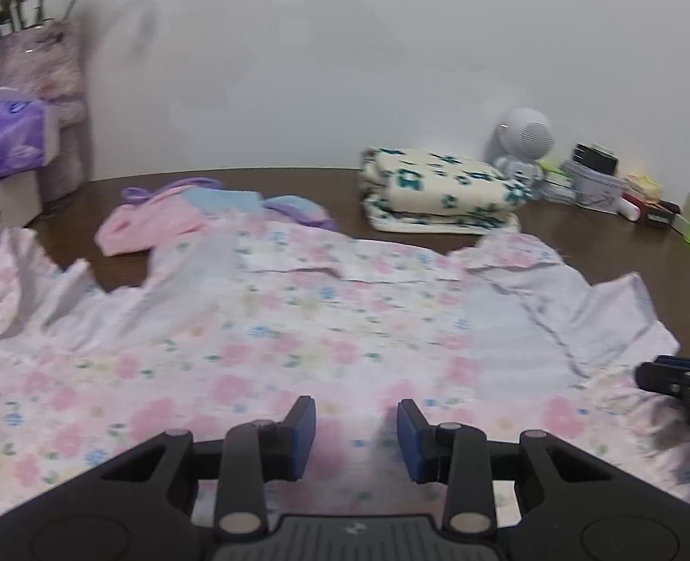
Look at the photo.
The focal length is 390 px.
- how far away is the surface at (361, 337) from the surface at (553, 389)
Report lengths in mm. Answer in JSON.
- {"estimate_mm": 110}
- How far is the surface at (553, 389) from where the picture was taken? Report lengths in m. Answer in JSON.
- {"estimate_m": 0.186}
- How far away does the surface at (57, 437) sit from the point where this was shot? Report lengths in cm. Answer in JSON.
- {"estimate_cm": 13.5}
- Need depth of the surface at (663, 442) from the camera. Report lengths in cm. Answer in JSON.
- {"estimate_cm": 13.7}
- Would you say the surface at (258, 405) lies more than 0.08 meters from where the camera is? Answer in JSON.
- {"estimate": true}
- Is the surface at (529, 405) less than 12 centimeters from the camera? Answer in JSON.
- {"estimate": false}
